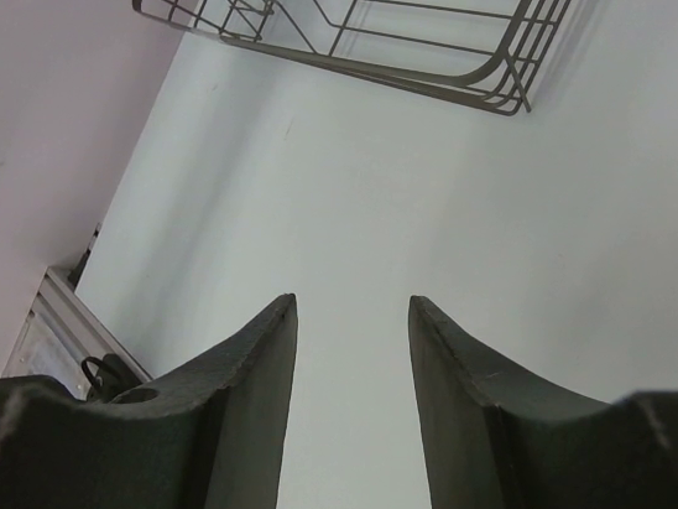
Is the gap between the camera and the surface at (167, 389) smaller than 10 centimetres? Answer in JSON.
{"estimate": true}
Let me know the depth of the surface at (30, 268). Answer in centimeters. Answer in JSON.
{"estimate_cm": 69.6}
How far is the surface at (0, 308) from the surface at (30, 268) in centimeters? Answer in JSON.
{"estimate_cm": 6.9}
